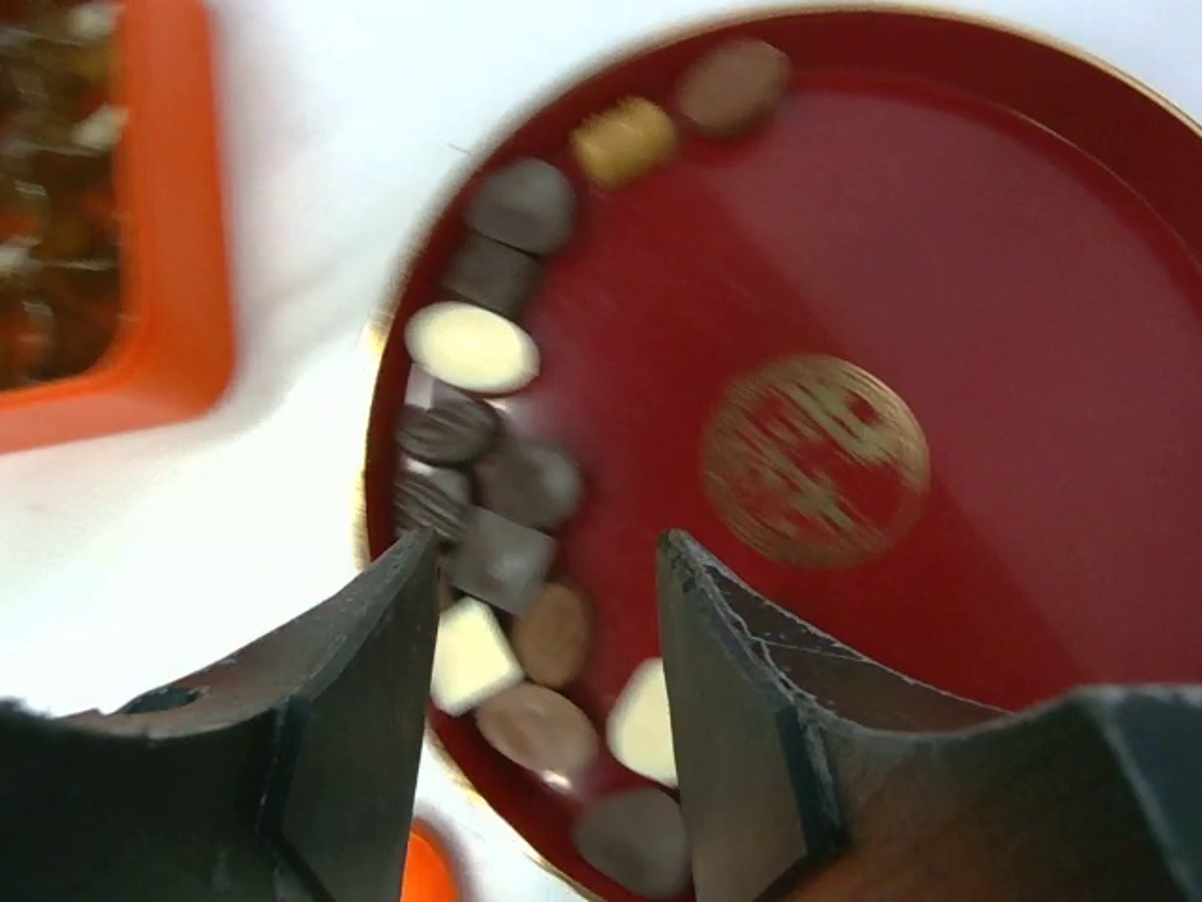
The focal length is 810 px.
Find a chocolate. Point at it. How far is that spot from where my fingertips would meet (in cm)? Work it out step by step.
Where the fingertips would meet: at (545, 545), depth ≈ 15.0 cm
Chocolate: at (731, 83), depth ≈ 27.4 cm
Ahead = object depth − fingertip depth = 27.4 − 15.0 = 12.4 cm
Right of the fingertips ≈ 6.2 cm
Down from the fingertips ≈ -14.2 cm
Distance = √(ahead² + right² + down²) = √(12.4² + 6.2² + (-14.2)²) = 19.8 cm
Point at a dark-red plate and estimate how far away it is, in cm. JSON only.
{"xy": [970, 282], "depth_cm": 27.0}
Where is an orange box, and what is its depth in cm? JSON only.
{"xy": [162, 374], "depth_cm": 26.5}
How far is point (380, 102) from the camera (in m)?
0.31
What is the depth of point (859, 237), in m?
0.28
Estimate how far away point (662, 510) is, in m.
0.27
